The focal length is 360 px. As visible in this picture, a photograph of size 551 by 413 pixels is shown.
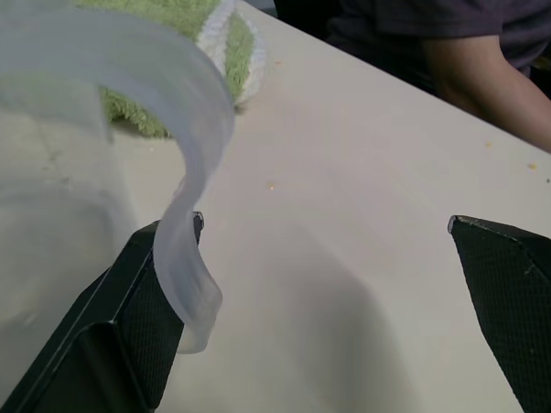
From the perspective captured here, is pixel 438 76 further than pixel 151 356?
Yes

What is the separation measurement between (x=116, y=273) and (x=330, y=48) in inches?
10.54

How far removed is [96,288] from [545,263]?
0.272 ft

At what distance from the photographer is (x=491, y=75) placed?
0.424 m

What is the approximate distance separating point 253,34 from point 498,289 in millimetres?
199

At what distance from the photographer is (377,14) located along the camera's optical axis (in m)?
0.499

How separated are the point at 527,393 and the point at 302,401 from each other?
5.7 cm

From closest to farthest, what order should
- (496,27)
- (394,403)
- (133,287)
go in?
(133,287)
(394,403)
(496,27)

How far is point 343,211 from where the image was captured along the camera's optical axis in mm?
159

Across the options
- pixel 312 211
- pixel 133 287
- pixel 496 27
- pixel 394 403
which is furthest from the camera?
pixel 496 27

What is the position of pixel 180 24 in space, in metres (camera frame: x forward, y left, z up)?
(0.196, 0.052, 0.101)

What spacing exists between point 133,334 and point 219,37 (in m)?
0.177

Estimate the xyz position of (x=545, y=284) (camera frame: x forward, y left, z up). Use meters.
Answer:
(0.065, -0.049, -0.014)

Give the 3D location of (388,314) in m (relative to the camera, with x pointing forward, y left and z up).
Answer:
(0.126, -0.039, -0.038)

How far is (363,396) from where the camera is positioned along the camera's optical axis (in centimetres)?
10.7

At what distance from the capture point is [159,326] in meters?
0.071

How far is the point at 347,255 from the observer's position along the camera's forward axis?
14.2cm

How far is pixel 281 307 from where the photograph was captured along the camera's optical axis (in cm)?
12.3

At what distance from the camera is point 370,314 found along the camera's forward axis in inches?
4.95

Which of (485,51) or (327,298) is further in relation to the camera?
(485,51)

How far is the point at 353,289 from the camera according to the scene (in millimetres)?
132

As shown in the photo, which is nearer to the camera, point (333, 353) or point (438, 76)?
point (333, 353)
